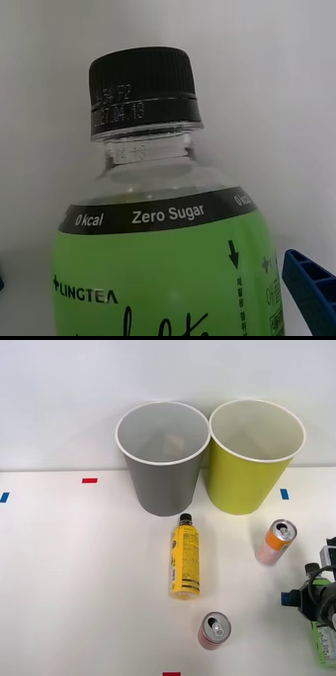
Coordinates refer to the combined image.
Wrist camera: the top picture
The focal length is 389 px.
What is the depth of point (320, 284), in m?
0.12
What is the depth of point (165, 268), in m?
0.08
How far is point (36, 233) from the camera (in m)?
0.14
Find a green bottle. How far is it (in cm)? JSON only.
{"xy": [166, 300], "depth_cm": 8.2}
